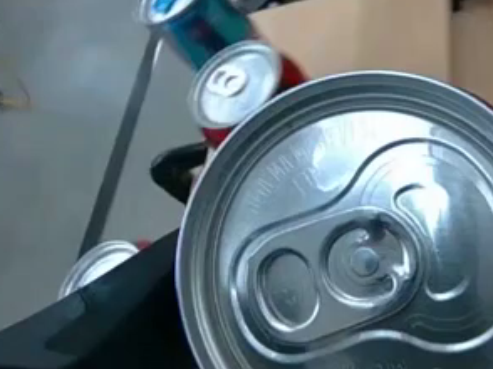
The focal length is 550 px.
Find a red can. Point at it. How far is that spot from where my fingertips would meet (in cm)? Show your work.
Where the fingertips would meet: pixel (380, 247), depth ≈ 11.0 cm
Red can: pixel (249, 72), depth ≈ 28.5 cm
Ahead = object depth - fingertip depth = 28.5 - 11.0 = 17.5 cm
Right of the fingertips ≈ -5.3 cm
Down from the fingertips ≈ -6.1 cm
Distance = sqrt(ahead^2 + right^2 + down^2) = sqrt(17.5^2 + (-5.3)^2 + (-6.1)^2) = 19.3 cm
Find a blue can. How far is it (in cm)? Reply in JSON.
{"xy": [188, 10], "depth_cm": 32.0}
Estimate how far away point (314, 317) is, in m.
0.07
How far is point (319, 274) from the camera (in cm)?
7.6
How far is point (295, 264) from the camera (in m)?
0.08
